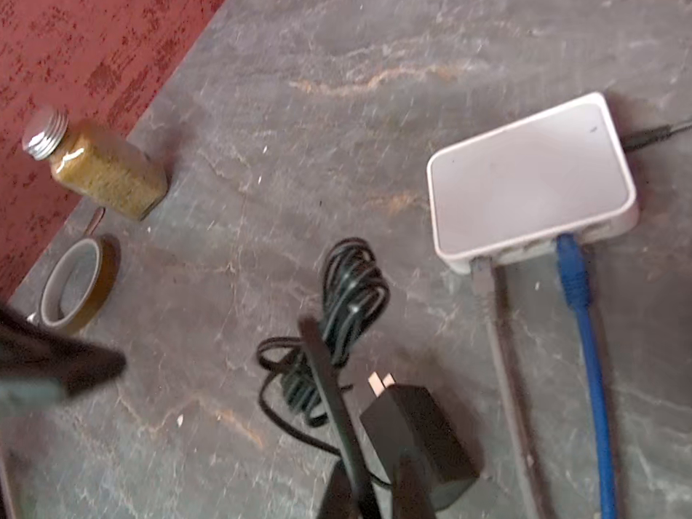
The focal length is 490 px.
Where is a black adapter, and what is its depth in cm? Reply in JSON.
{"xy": [421, 440], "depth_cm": 22.7}
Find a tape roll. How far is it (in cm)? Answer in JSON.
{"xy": [78, 282], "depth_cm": 48.1}
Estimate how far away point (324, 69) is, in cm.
43.8
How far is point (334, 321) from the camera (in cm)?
12.3
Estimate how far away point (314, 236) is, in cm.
35.8
